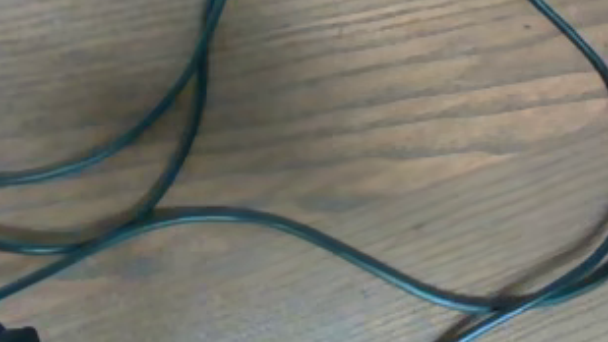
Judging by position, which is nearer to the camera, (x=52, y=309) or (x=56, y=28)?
(x=52, y=309)

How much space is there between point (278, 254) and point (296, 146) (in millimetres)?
50

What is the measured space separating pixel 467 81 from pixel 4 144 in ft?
0.699

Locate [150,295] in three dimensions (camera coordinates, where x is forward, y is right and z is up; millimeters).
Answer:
(269, -63, -51)

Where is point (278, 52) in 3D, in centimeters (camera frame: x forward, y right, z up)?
(30.4, -1.2, 5.7)

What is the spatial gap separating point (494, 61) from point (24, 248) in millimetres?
231

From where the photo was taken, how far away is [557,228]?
29.4 cm

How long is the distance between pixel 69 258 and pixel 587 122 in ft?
0.814

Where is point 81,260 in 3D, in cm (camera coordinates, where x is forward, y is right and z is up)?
(27.0, -9.1, -3.6)

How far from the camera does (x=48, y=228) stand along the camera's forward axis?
0.272 metres

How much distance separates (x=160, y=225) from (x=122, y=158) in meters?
0.034

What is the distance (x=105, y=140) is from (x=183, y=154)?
35 millimetres

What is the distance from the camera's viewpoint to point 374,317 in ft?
0.904

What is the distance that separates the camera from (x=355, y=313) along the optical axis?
0.275 m

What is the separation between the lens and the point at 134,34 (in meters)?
0.299

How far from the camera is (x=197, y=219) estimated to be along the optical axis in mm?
278

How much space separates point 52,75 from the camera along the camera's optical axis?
29.0 cm

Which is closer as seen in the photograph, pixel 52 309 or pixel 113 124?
pixel 52 309

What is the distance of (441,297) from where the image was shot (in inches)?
11.02

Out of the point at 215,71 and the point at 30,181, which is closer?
the point at 30,181

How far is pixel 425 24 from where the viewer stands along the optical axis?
0.316m
